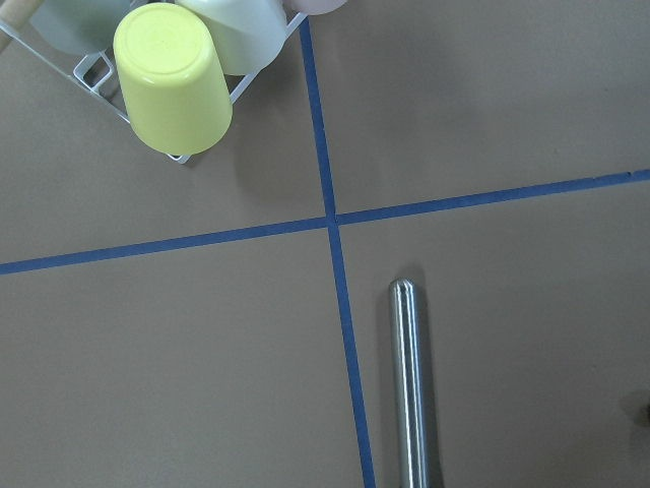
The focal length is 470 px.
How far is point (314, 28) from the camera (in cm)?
43.6
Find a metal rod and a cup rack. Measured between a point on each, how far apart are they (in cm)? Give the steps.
Metal rod: at (413, 463), depth ≈ 39.2 cm
Cup rack: at (93, 73), depth ≈ 44.0 cm
Difference across the image ≈ 44.7 cm
Depth difference = 44.0 - 39.2 = 4.8 cm
Distance = sqrt(difference across the image^2 + depth difference^2) = sqrt(44.7^2 + 4.8^2) = 45.0 cm
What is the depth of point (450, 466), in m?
0.408
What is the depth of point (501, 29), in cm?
42.8
